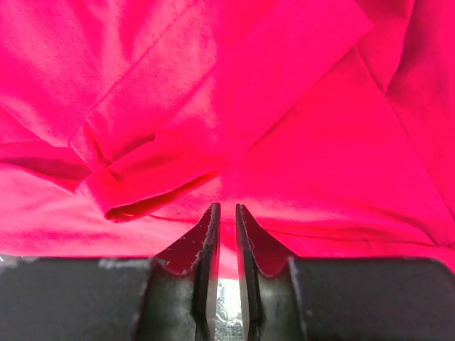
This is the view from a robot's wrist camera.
For the red cloth at (284, 106) versus the folded sleeve at (150, 185) in the camera frame, the vertical direction is up.
Increasing the gripper's distance from the red cloth at (284, 106) requires a lateral move to the left.
With the camera unmoved, the horizontal direction the folded sleeve at (150, 185) must move in to be centred is right.
